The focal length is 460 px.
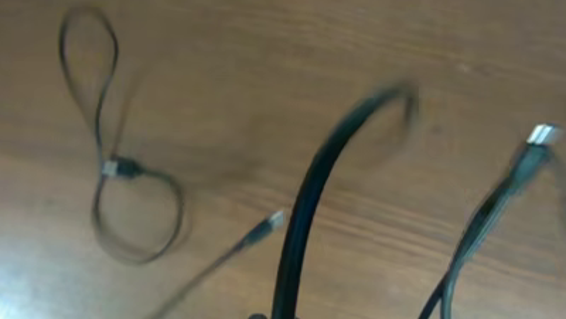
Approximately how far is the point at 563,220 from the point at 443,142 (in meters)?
0.12

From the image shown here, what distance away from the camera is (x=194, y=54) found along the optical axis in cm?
44.9

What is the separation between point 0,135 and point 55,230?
0.381ft

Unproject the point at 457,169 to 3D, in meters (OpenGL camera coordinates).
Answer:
(0.156, -0.009, -0.411)

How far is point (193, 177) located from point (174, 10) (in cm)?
16.6

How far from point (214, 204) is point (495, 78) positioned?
28.1 cm

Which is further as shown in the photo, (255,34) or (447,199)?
(255,34)

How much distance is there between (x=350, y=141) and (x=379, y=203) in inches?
2.47

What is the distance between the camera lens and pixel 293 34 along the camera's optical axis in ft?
1.44

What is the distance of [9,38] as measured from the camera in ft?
1.56

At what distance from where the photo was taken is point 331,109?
42.9 cm

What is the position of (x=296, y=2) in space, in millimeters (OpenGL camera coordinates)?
(13, 149, -440)

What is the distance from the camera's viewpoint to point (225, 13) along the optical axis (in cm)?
44.8

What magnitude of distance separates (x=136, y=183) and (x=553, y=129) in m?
0.39

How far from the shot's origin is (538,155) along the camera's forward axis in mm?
403

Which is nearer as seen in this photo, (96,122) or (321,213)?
(321,213)

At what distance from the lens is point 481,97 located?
1.355 feet

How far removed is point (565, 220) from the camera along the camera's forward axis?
1.301 feet

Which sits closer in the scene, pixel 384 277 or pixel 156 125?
pixel 384 277

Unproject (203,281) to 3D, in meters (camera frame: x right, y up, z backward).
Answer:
(-0.076, -0.116, -0.433)

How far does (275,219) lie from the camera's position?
42.9cm
